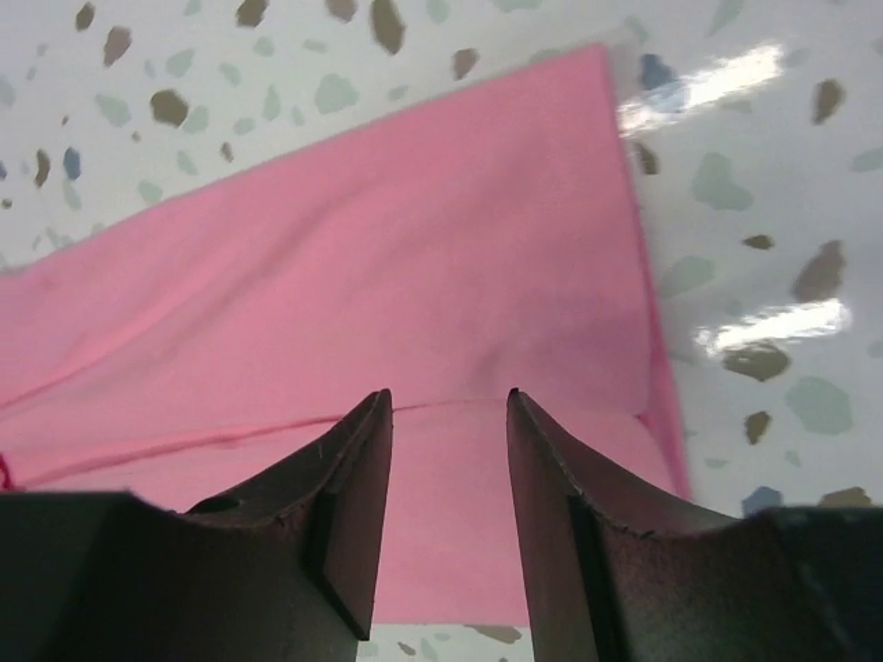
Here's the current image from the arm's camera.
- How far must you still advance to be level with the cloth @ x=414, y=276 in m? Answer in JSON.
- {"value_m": 0.083}
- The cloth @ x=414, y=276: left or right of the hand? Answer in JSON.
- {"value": "left"}
